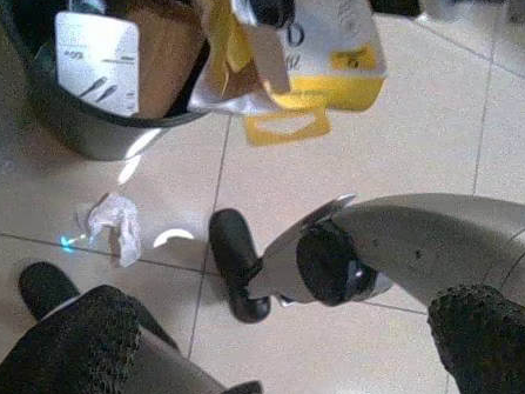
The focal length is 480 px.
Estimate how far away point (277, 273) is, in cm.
52.7
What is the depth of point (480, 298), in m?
0.092
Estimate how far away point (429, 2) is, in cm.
21.8
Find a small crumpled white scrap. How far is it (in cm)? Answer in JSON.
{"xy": [114, 219], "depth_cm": 64.1}
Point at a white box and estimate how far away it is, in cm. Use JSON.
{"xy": [98, 64], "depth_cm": 51.7}
